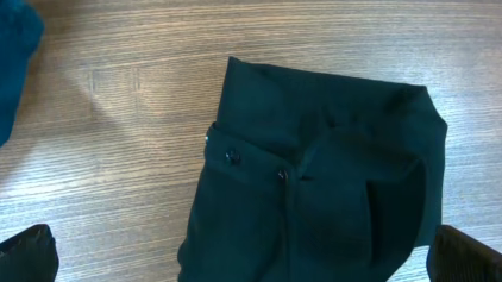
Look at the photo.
* **end effector to the cloth near (314, 213) axial (meters):** 0.151
* **the cloth near (314, 213) left or right of hand:** right
